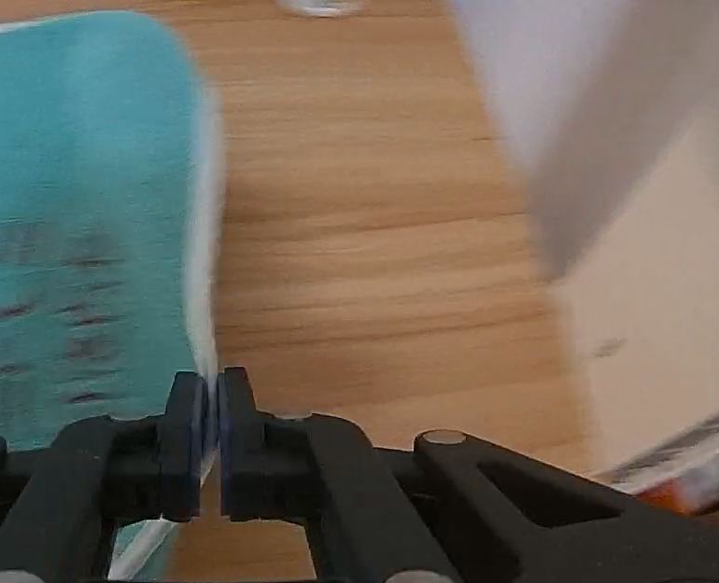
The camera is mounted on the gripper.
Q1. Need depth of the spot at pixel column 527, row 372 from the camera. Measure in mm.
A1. roughly 210 millimetres

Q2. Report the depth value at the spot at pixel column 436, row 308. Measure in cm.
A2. roughly 21.4 centimetres

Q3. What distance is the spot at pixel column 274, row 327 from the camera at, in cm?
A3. roughly 20.4 centimetres

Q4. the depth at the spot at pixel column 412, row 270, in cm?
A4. roughly 21.9 centimetres

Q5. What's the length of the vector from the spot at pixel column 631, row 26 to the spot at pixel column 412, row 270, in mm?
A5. roughly 371 millimetres

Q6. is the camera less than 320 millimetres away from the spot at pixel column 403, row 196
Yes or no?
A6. yes

